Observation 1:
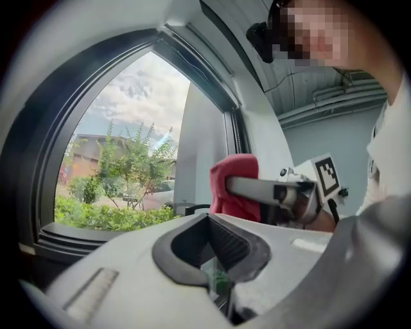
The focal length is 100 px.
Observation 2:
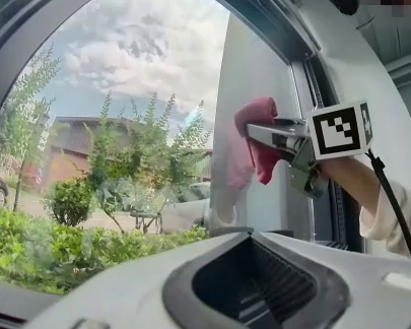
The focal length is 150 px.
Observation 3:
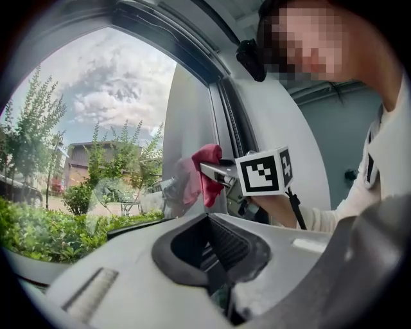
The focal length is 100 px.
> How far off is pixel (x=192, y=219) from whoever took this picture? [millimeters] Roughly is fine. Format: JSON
{"value_mm": 90}
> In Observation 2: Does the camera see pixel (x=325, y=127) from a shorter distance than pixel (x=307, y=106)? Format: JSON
{"value": true}
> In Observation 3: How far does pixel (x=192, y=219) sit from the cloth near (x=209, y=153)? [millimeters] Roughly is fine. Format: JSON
{"value_mm": 164}
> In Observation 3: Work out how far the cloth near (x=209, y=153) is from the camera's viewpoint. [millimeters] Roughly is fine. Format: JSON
{"value_mm": 231}
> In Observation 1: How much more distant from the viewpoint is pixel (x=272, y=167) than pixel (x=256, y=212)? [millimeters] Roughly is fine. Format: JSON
{"value_mm": 357}
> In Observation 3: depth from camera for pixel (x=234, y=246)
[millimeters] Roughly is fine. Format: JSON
{"value_mm": 61}
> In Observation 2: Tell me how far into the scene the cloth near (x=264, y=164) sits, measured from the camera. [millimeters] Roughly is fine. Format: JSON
{"value_mm": 270}
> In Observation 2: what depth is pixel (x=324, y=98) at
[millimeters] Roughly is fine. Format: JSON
{"value_mm": 412}
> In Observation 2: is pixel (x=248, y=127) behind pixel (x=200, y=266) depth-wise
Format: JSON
{"value": true}
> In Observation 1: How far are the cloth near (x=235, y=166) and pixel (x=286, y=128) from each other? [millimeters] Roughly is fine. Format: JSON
{"value_mm": 2334}
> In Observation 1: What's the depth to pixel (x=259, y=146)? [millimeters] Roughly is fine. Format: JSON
{"value_mm": 557}
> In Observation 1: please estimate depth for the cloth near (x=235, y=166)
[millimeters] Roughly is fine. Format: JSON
{"value_mm": 135}
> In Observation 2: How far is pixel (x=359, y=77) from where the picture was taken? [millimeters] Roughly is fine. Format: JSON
{"value_mm": 321}
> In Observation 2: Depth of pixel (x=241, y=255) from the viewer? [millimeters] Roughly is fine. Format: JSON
{"value_mm": 92}
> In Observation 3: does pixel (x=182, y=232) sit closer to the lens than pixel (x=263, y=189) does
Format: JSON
{"value": true}
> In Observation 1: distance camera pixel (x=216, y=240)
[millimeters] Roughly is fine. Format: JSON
{"value_mm": 85}
